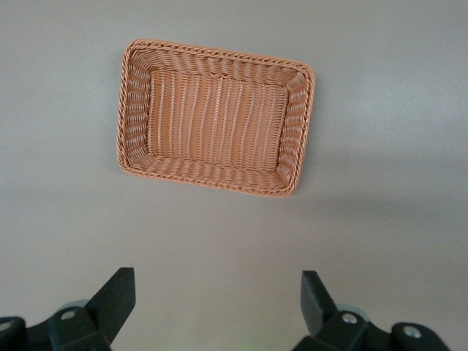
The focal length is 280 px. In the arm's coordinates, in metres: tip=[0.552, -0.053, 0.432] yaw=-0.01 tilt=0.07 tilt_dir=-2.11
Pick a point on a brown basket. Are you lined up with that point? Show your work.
Brown basket: pixel (212, 117)
Spot straight below the gripper: (238, 181)
Error right in the image ~ -0.049 m
Error up in the image ~ 0.124 m
Image right, in the arm's axes = (cos(yaw), sin(yaw)) = (cos(-0.01), sin(-0.01)) = (1.000, -0.010)
Image up, in the arm's axes = (-sin(yaw), cos(yaw)) = (0.010, 1.000)
Move = error right * image right + error up * image up = -0.049 * (1.000, -0.010) + 0.124 * (0.010, 1.000) = (-0.048, 0.124) m
Target = tip + move = (0.552, -0.053) + (-0.048, 0.124) = (0.504, 0.071) m
Length of the move = sqrt((-0.048)**2 + 0.124**2) = 0.133 m
Lined up (within 0.02 m)? 0.133 >= 0.02, so no
